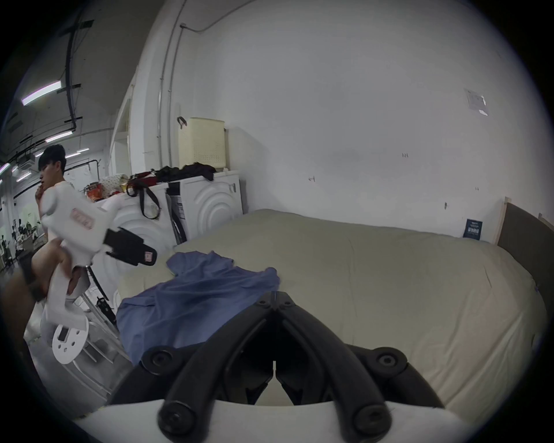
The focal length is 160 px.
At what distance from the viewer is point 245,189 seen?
1.502 meters

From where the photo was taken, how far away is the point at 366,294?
0.413 metres

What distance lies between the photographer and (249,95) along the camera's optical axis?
1160 mm

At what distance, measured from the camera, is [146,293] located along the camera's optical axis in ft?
1.346

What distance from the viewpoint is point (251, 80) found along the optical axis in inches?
43.10

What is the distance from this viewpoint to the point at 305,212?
1.253 meters

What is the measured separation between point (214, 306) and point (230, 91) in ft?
5.743

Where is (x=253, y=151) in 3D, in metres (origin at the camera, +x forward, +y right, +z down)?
(1.324, -0.207, -0.610)

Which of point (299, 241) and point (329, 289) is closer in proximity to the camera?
point (329, 289)

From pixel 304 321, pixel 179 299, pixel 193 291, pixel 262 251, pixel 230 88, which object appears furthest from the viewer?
pixel 230 88

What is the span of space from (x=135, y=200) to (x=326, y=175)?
118.2 cm

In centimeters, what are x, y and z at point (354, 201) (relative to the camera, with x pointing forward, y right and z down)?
(103.1, 52.3, -13.7)

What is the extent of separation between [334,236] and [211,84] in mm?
1972

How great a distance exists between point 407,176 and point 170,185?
1.508 meters

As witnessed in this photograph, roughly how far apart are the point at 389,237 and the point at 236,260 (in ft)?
2.544

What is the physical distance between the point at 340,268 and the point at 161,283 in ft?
2.131

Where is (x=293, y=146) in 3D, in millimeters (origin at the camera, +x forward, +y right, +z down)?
(1134, 124, -562)

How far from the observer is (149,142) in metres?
1.242

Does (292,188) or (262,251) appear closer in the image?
(262,251)

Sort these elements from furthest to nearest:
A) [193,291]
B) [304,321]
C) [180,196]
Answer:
[180,196], [193,291], [304,321]

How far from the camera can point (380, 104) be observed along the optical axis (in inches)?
28.67

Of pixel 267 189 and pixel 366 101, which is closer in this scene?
pixel 366 101

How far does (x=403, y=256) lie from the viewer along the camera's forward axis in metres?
0.562
